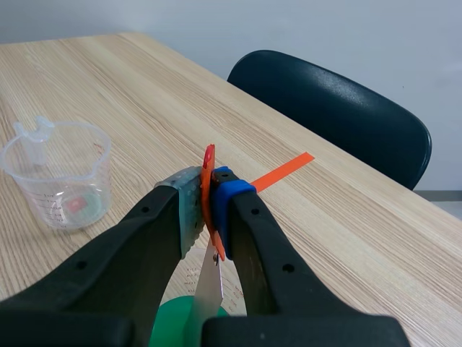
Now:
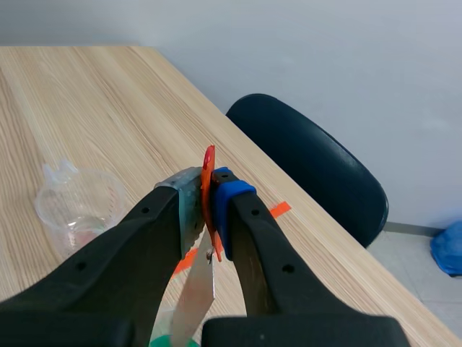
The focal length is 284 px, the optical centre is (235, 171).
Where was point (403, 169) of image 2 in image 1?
[431, 128]
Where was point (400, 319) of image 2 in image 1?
out of view
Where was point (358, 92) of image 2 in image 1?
[368, 47]
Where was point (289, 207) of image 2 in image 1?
[313, 158]
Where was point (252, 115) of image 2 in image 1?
[255, 74]
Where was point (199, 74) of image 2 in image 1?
[195, 54]
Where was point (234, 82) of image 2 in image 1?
[233, 57]
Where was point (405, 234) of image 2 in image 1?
[444, 203]
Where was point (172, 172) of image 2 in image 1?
[173, 136]
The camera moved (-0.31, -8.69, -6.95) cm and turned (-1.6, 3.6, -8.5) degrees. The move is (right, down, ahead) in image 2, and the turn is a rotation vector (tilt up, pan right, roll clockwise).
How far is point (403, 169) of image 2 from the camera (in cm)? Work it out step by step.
Match in image 1: (431, 128)
Lens distortion: small
Without the rotation = (431, 128) rotated by (1.6, -3.6, 8.5) degrees = (411, 149)
Parallax in y = 149 − 169 = -20 px
Pixels from centre = 149 − 171 = -22 px
Depth = (focal length × move down − pixels from centre × move ahead) ÷ parallax = (284 × (-8.69) − (-22) × (-6.95)) ÷ (-20) = (-2467.96 − 152.9) ÷ (-20) = -2620.86 ÷ (-20) = 131.0 cm
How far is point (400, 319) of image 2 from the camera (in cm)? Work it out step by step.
Match in image 1: out of view, so can't triangulate
Depth by eye ≈ 43.1 cm
